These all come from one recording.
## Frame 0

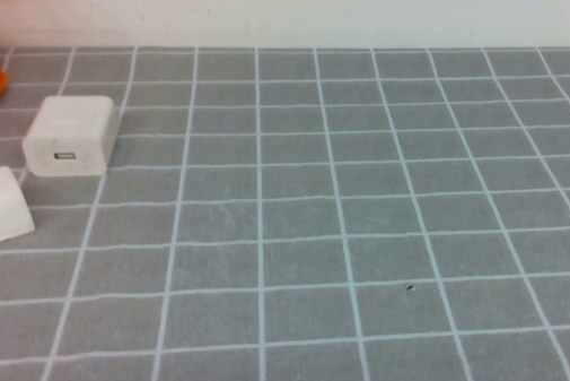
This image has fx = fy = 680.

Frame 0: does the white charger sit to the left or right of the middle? left
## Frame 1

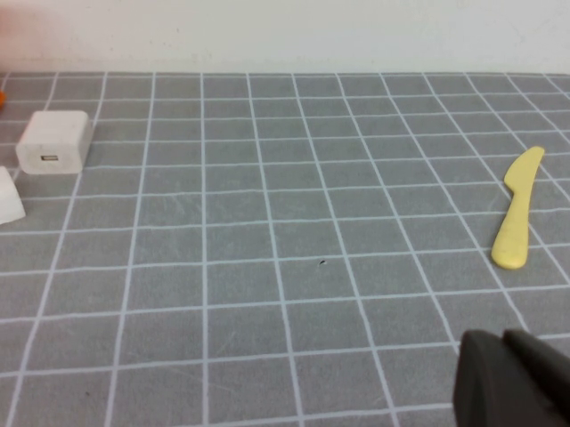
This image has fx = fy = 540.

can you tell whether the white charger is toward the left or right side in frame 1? left
